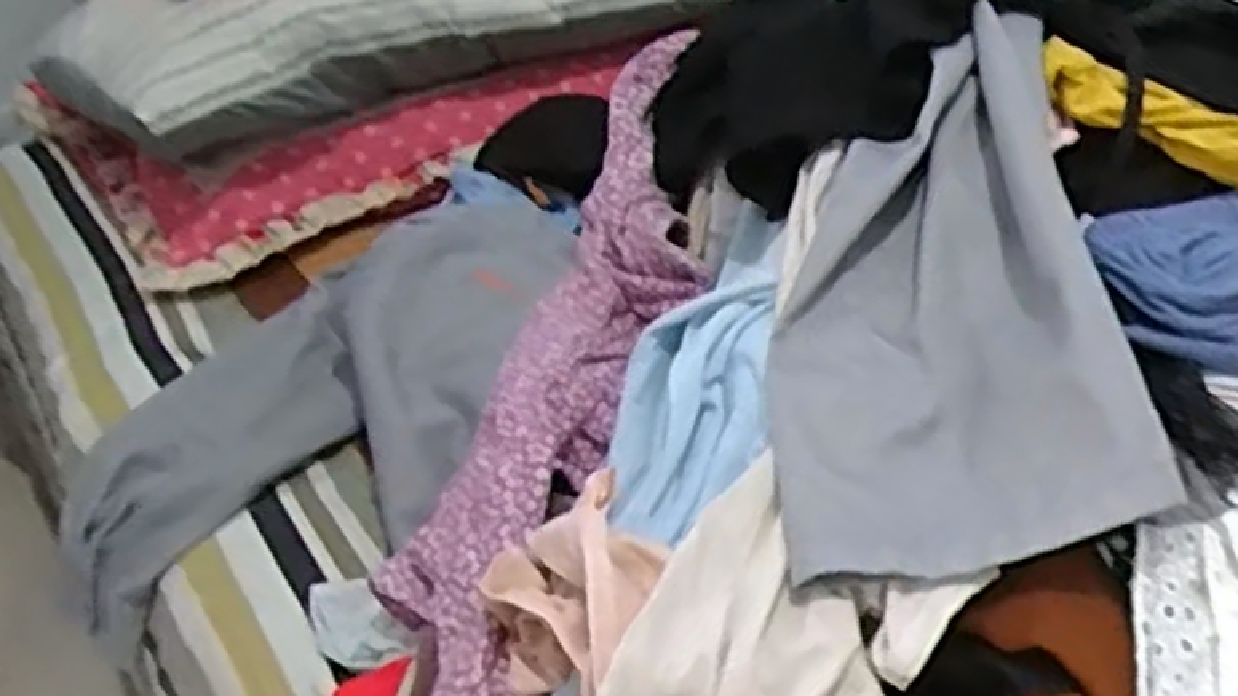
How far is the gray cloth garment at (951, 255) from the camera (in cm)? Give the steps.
Endpoints: (980, 0), (1143, 517)
Real size ≈ 27.8 cm
Size in the image = √((1143 − 980)² + (517 − 0)²) = 542 px
Focal length ≈ 1150 px
Depth = focal length × real size ÷ size in the image = 1150 × 27.8 ÷ 542 = 59.0 cm
